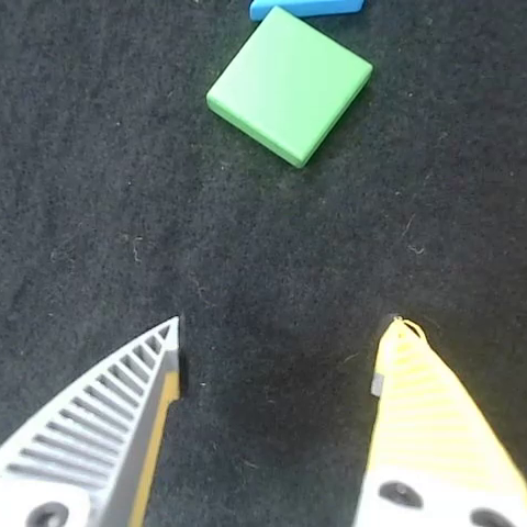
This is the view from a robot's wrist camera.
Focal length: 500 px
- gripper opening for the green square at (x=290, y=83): 36 millimeters
